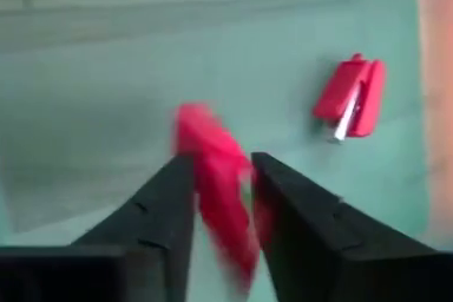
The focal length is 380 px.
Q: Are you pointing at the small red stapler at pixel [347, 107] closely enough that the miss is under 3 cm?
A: No
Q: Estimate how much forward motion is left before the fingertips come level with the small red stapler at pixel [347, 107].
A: 2.7 in
